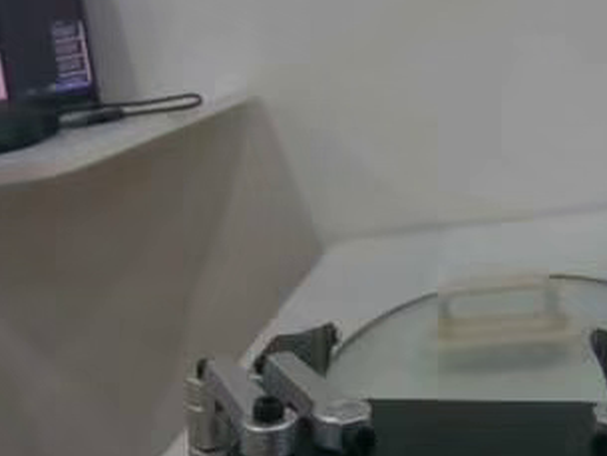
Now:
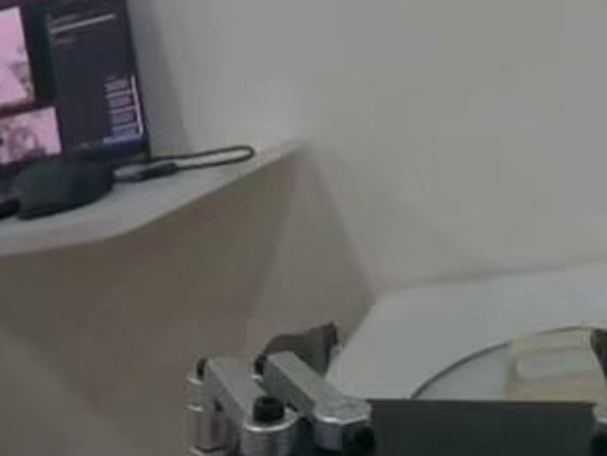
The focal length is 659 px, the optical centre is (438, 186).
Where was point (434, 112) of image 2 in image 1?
[386, 66]
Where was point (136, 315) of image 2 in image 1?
[86, 264]
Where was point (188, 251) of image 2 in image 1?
[138, 201]
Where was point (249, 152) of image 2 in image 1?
[198, 99]
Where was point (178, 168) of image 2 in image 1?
[124, 114]
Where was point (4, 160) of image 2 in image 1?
out of view
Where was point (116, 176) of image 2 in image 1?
[61, 121]
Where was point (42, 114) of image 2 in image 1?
out of view
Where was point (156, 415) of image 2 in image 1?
[107, 362]
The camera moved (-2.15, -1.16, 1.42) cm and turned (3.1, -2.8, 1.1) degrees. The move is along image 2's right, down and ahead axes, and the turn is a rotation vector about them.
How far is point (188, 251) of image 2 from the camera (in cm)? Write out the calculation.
In image 1: (138, 201)
Lens distortion: small
Corrected for the turn = (138, 201) rotated by (-3.1, 2.8, -1.1) degrees = (176, 241)
Shift in x = 176 − 188 = -12 px
Pixels from centre = 176 − 438 = -262 px
Depth = (focal length × move right − pixels from centre × move ahead) / shift = (659 × (-2.15) − (-262) × 1.42) / (-12) = (-1416.85 − (-372.04)) / (-12) = -1044.81 / (-12) = 87.1 cm
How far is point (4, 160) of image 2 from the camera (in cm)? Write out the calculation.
In image 1: out of view, so can't triangulate
Estimated depth ≈ 86.2 cm
